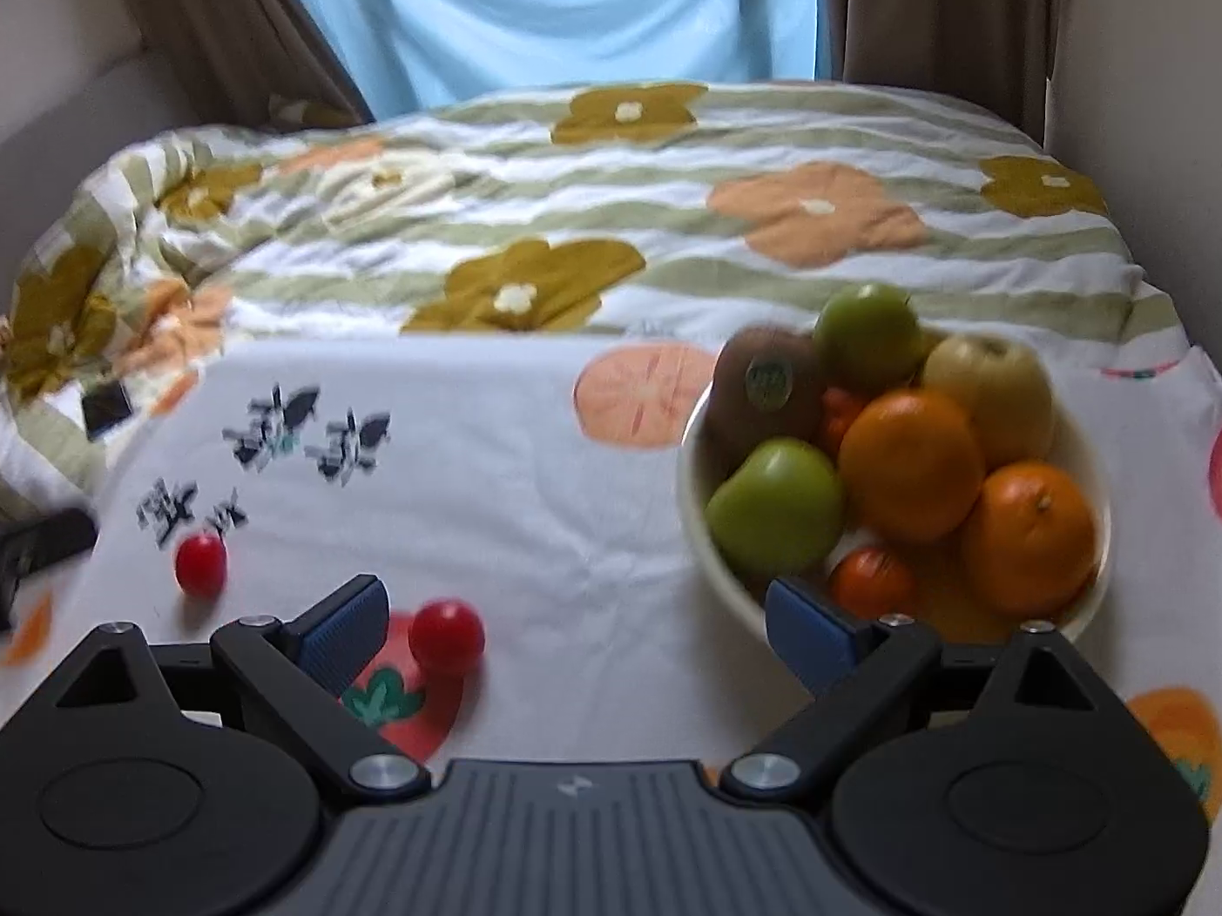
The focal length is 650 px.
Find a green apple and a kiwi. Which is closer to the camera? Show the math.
Green apple: at (773, 517), depth: about 23.0 cm
Kiwi: at (769, 380), depth: about 26.1 cm
Comparison: 23.0 < 26.1
Closer to the camera: green apple
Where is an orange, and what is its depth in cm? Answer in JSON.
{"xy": [909, 454], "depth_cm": 21.6}
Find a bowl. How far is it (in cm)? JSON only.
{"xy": [948, 603], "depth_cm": 21.7}
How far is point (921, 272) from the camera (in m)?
0.67
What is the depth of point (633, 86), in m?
1.14
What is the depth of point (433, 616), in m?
0.25
